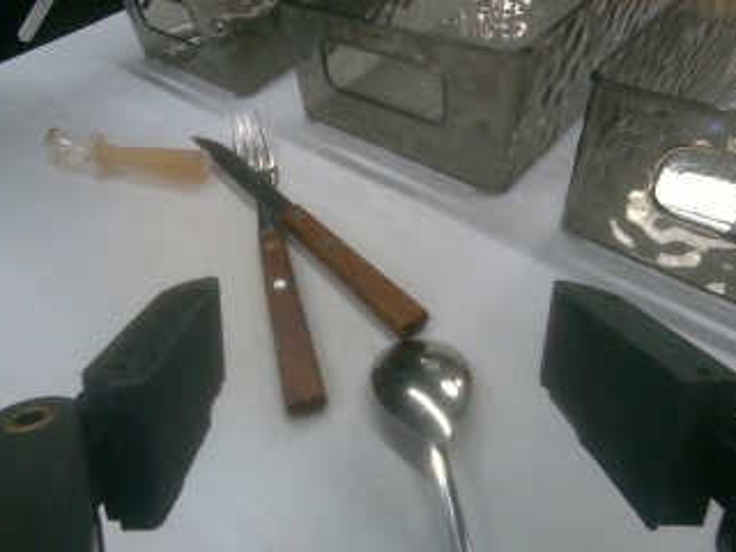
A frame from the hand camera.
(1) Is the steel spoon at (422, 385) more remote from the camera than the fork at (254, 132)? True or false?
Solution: false
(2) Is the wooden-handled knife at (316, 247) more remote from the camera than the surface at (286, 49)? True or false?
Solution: false
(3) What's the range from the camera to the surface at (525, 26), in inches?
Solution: 15.4 inches
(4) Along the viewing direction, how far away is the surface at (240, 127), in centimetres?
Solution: 33.1 centimetres
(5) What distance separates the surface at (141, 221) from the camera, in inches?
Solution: 10.9 inches
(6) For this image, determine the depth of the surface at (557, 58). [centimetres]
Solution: 23.6 centimetres
